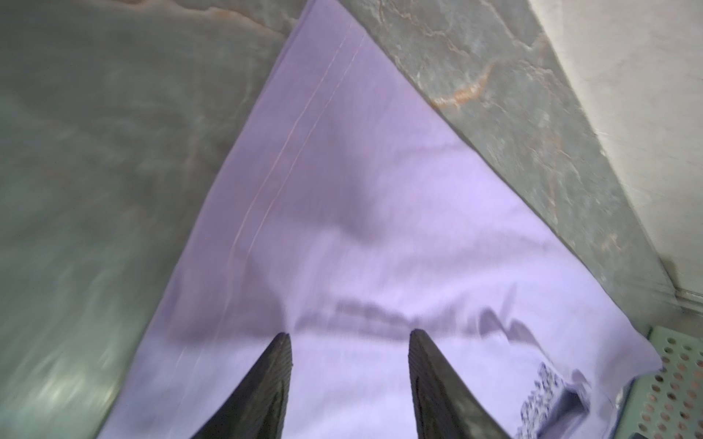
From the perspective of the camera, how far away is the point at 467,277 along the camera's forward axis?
6.25 inches

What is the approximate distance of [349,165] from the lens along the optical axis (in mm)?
116

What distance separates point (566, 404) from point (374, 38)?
14.91 inches

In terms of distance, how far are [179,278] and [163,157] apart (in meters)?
0.04

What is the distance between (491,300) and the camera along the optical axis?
174 mm

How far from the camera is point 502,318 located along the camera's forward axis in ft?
0.60

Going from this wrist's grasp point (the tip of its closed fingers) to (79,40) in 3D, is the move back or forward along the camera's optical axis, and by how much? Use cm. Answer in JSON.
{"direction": "back", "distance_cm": 2.2}

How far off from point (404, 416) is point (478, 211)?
0.13 m

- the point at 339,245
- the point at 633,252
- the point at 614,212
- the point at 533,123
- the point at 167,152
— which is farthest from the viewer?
the point at 633,252

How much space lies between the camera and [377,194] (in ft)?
0.41

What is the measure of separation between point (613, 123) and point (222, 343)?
37.1cm

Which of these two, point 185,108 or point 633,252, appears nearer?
point 185,108

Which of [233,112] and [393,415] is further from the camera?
[393,415]

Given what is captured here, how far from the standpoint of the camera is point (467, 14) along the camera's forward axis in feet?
0.45

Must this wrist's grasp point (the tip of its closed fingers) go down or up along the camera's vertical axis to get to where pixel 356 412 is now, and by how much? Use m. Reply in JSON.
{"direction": "down", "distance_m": 0.053}

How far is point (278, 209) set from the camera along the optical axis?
104 millimetres

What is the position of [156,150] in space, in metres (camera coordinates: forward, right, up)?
(0.083, -0.066, 0.018)

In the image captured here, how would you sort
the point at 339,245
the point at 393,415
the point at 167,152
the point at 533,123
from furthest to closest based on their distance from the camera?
the point at 533,123 > the point at 393,415 > the point at 339,245 > the point at 167,152

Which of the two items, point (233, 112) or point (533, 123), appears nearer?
point (233, 112)

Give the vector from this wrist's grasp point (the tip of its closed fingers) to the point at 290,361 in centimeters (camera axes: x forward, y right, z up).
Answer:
(0.2, -2.3, -0.5)

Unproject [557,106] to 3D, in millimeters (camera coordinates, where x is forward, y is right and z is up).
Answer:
(189, 159, 74)

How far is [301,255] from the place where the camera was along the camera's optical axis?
0.11m

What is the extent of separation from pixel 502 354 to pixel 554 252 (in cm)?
9.5

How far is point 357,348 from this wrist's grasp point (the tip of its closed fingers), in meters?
0.04

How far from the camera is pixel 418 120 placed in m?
0.13

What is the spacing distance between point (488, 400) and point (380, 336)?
13.3cm

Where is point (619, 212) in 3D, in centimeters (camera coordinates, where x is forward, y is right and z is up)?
(27.6, 30.2, -0.4)
